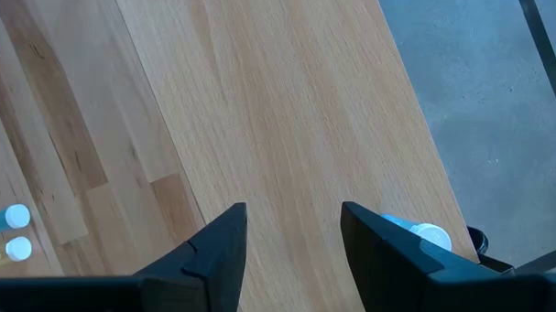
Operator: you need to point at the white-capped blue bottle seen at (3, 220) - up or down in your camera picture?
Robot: down
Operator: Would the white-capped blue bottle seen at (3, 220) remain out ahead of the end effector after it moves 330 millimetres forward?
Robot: no
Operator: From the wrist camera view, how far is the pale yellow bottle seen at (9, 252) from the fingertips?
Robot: 376 millimetres
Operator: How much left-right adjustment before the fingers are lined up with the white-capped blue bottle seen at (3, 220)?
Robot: left 311 millimetres
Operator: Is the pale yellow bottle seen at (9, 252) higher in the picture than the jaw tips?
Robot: no
